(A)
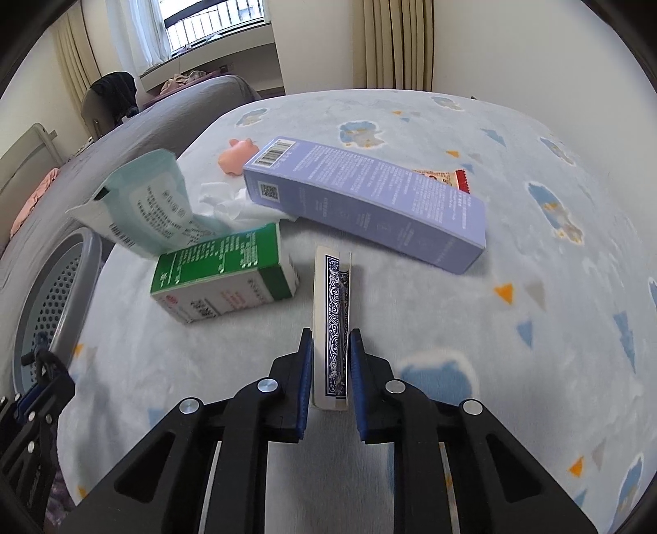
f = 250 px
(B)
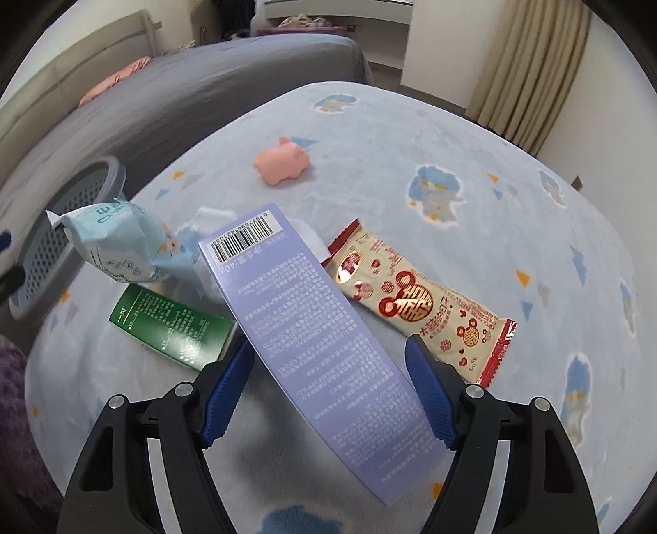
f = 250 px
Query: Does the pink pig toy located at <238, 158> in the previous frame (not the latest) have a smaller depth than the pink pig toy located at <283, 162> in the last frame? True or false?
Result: False.
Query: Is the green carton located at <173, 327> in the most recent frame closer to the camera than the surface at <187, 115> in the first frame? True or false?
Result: True.
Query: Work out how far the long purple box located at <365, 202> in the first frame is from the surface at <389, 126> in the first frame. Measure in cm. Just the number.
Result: 21.5
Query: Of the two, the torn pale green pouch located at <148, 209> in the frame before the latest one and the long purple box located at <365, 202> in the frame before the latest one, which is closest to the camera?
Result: torn pale green pouch
